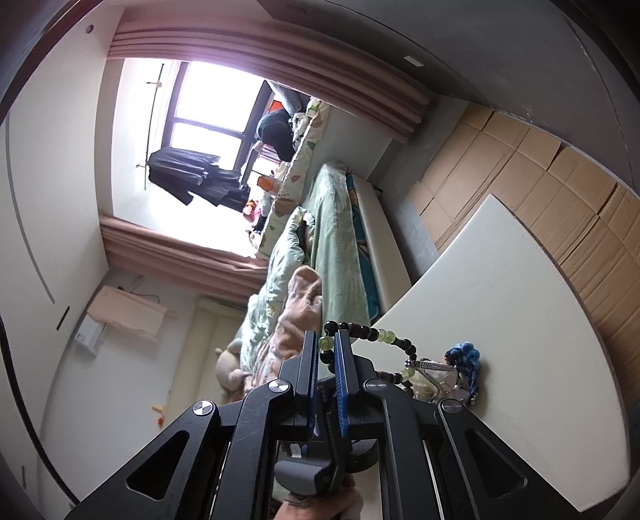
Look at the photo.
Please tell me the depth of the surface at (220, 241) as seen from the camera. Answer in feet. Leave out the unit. 7.5
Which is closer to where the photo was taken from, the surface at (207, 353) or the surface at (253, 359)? surface at (253, 359)
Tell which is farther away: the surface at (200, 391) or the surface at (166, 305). surface at (166, 305)
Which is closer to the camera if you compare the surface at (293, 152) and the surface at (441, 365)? surface at (441, 365)
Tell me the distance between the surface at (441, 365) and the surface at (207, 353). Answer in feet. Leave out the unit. 8.1
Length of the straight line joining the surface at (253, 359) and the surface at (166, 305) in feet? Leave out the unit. 5.4
